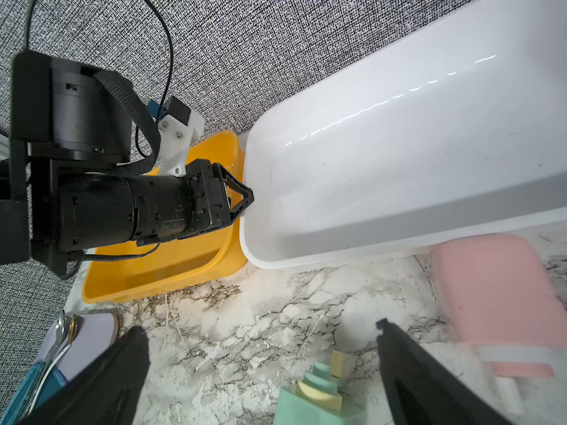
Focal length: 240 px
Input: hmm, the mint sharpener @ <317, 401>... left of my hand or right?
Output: right
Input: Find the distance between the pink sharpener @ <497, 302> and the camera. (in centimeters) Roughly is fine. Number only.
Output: 15
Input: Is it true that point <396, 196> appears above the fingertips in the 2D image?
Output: yes
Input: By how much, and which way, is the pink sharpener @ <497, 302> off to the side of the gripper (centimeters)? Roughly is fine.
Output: right by 14
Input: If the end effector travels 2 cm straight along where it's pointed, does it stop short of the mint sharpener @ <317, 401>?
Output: yes
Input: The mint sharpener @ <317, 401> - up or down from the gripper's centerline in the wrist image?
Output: down
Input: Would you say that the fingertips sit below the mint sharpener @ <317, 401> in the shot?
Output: no
